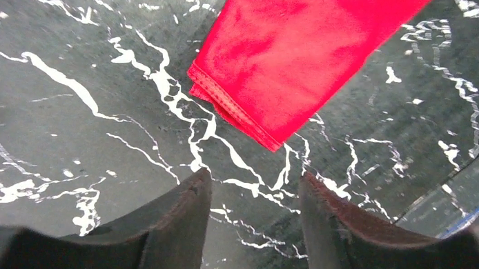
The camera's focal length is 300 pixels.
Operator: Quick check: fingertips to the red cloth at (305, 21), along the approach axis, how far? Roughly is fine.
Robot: 0.08 meters
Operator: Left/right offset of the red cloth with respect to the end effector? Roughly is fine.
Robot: right by 0.03 meters
